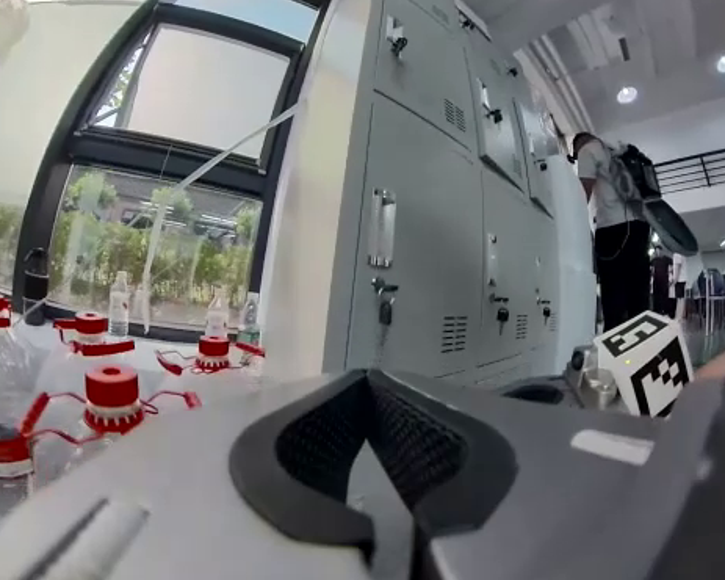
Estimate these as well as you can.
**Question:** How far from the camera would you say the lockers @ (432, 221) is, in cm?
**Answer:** Somewhere near 35.9 centimetres.

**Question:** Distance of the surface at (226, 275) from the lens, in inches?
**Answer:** That's 34.2 inches.

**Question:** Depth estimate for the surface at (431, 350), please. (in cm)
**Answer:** Around 36.4 centimetres.

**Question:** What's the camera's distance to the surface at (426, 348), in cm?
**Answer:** Its depth is about 35.7 centimetres.

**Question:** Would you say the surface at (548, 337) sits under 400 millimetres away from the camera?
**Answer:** No

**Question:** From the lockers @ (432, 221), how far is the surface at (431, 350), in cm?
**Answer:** Approximately 20.5 centimetres.

